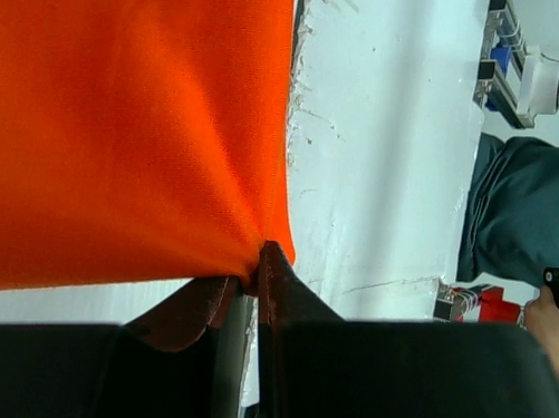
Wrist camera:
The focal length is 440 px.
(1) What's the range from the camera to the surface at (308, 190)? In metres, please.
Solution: About 0.36 m from the camera.
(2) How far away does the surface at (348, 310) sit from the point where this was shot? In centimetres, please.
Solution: Estimated at 46 cm.
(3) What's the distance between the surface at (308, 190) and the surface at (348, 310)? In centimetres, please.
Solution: About 17 cm.
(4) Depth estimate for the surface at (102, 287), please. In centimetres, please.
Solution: The depth is 22 cm.
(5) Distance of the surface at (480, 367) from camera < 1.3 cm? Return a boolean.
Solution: False
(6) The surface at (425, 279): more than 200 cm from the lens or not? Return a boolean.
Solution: False
